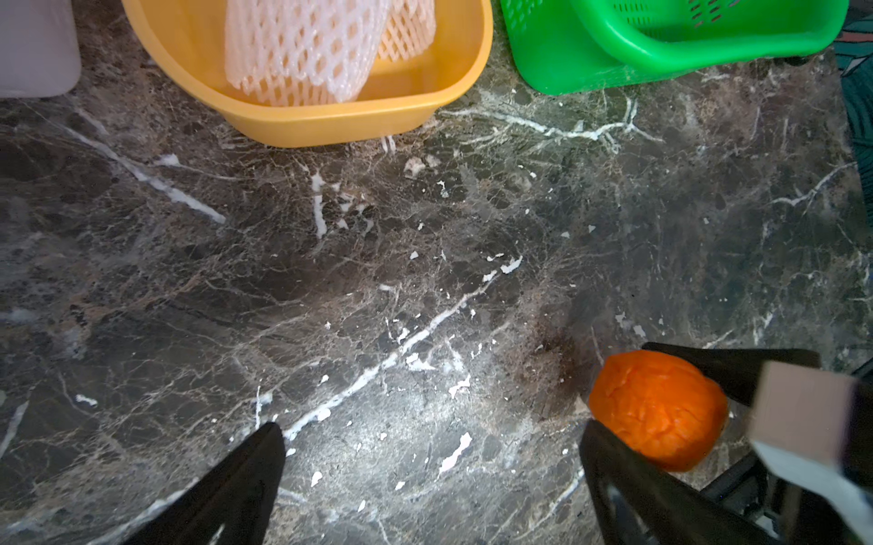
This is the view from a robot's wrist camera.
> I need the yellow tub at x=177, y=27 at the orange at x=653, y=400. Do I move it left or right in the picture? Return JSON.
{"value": "right"}
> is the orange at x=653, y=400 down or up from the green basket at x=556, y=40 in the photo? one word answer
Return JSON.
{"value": "down"}
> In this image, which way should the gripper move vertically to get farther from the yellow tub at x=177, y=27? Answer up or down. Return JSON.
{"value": "down"}
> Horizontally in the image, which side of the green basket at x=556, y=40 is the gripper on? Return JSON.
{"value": "left"}
